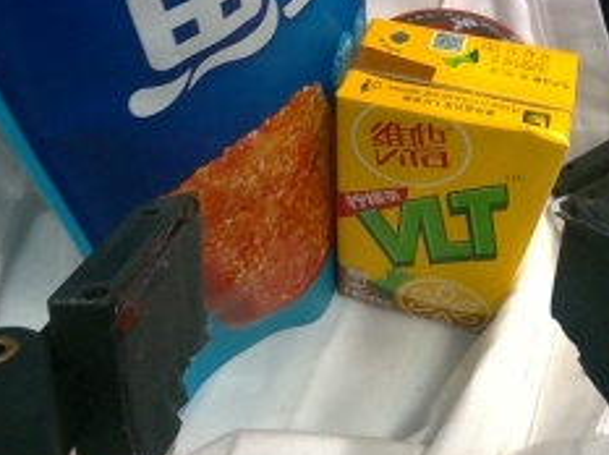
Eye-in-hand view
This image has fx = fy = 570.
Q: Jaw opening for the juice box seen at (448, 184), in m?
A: 0.062 m
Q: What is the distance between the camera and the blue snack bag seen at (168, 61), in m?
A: 0.120 m
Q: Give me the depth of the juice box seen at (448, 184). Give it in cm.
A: 16.9 cm
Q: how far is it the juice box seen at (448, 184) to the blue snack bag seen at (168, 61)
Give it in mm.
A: 88 mm
